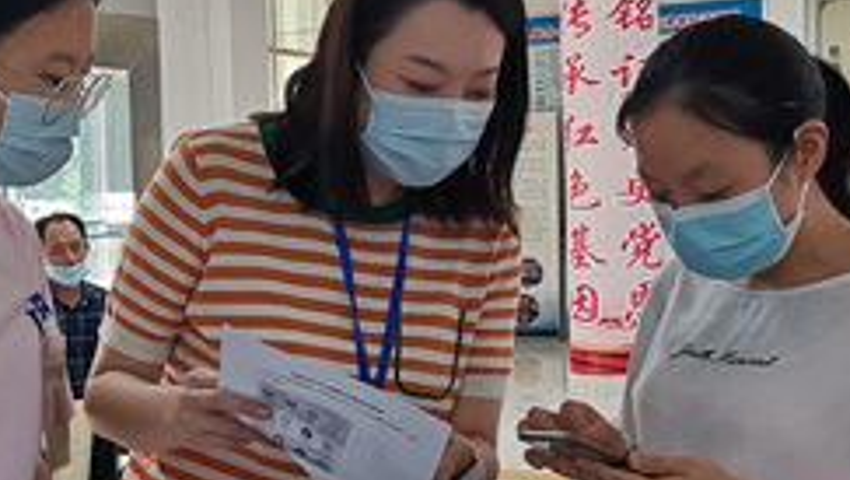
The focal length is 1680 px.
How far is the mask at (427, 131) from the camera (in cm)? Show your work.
Edges: (360, 135), (483, 135)
Physical size: about 11.9 cm
Apparent size = 483 - 360 = 123 px
Depth = focal length * physical size / apparent size = 1680 * 11.9 / 123 = 162.5 cm
